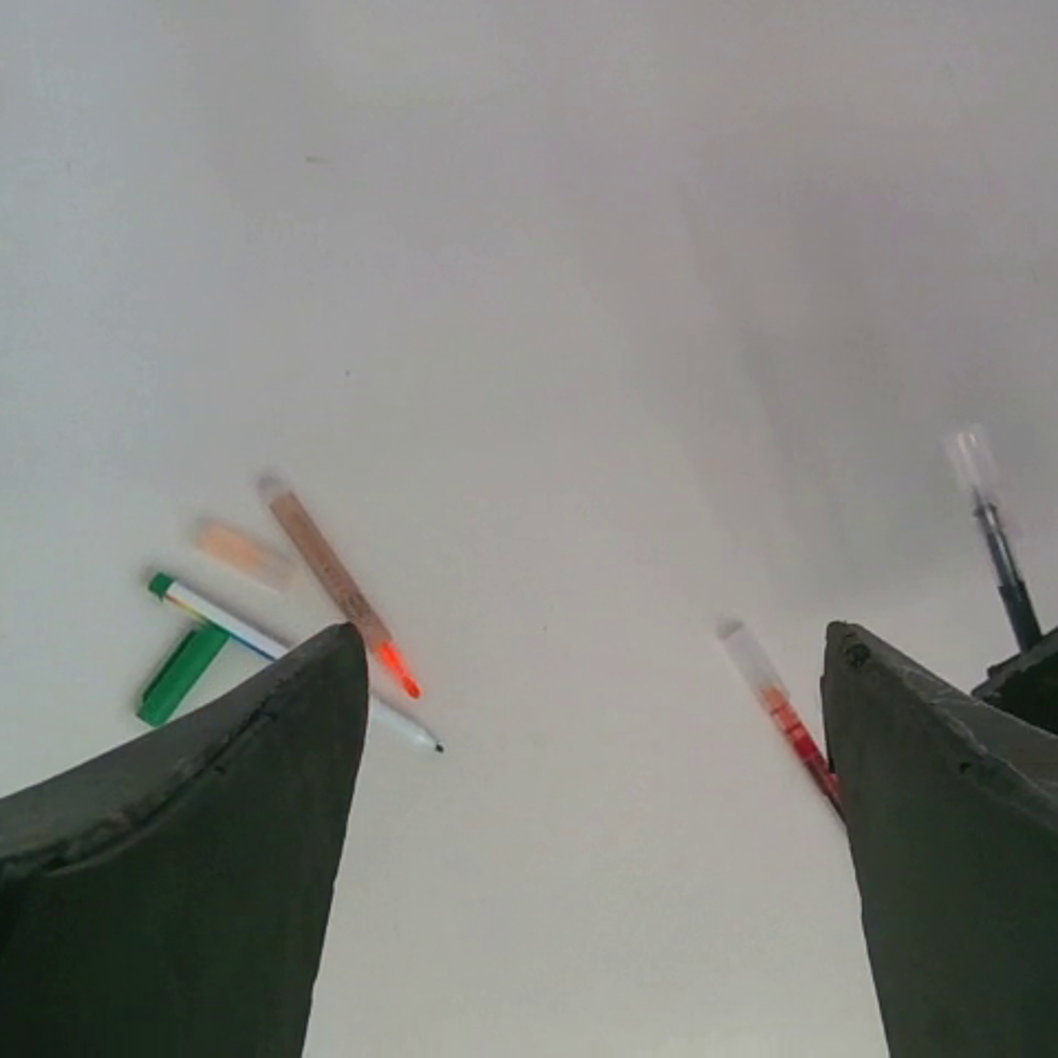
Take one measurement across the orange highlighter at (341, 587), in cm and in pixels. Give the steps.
Actual size: about 11.4 cm
Edges: (266, 478), (417, 698)
Apparent size = sqrt((417 - 266)^2 + (698 - 478)^2) = 267 px
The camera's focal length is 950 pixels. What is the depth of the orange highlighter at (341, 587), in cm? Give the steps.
Distance from the camera = focal length * actual size / apparent size = 950 * 11.4 / 267 = 40.6 cm
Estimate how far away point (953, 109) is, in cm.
63.3
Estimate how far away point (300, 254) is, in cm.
44.1
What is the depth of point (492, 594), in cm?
42.1
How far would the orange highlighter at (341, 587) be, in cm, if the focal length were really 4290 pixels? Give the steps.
Distance from the camera = focal length * actual size / apparent size = 4290 * 11.4 / 267 = 183.2 cm
